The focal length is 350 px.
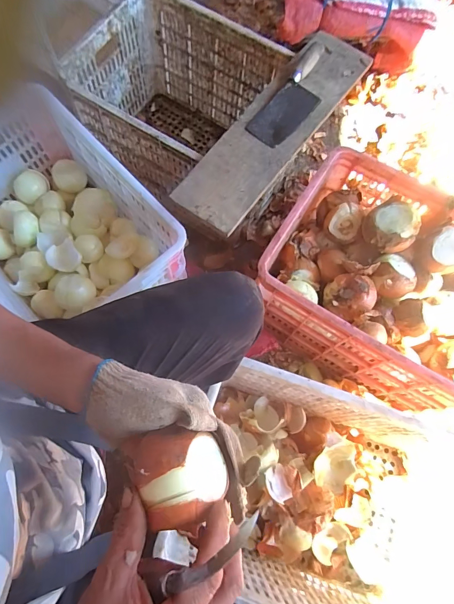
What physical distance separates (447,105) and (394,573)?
1.176 m

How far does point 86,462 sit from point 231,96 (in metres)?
0.922

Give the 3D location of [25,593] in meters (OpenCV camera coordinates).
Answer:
(-0.189, 0.274, 0.294)

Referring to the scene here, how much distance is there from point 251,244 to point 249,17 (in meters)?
0.728

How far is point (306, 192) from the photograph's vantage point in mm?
700

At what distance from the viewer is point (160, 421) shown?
0.840 feet

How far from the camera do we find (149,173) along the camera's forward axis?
0.886 m

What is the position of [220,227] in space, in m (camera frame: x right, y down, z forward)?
(-0.014, -0.132, 0.665)

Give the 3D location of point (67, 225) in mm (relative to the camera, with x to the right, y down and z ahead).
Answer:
(-380, -174, 832)

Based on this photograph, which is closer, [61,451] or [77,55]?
[61,451]

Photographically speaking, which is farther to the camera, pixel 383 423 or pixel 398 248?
pixel 398 248

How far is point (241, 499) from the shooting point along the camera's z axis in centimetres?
26.9

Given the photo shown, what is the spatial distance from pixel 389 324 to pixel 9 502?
67.8 centimetres

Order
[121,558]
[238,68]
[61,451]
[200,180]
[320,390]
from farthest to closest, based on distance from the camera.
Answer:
[238,68]
[200,180]
[320,390]
[61,451]
[121,558]

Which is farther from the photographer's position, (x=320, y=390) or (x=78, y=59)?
(x=78, y=59)

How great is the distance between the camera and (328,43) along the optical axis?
2.462 ft

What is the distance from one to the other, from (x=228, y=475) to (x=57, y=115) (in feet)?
2.618

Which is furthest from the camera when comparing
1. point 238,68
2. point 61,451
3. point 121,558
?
point 238,68

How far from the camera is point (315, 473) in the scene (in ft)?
2.262

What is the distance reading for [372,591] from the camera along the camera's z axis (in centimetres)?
68.1

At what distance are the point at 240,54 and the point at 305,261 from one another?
49.5 cm

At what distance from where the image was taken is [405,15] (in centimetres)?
90.5

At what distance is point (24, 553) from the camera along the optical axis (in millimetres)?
306
